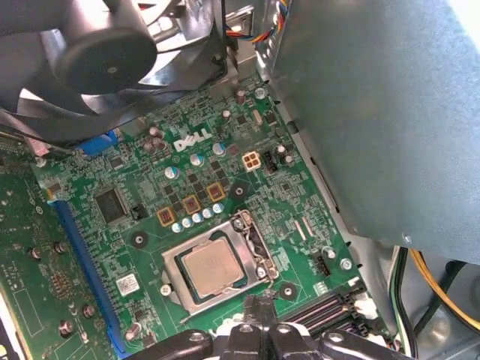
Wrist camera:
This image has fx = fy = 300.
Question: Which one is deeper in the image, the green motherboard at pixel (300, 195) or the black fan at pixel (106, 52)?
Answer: The green motherboard is deeper.

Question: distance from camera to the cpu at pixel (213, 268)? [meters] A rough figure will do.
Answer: The cpu at pixel (213, 268) sits about 0.20 m away.

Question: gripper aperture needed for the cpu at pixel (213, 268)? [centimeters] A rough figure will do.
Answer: Around 3 cm across.

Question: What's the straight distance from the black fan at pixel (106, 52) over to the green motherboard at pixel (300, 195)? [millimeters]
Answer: Close to 148 mm.

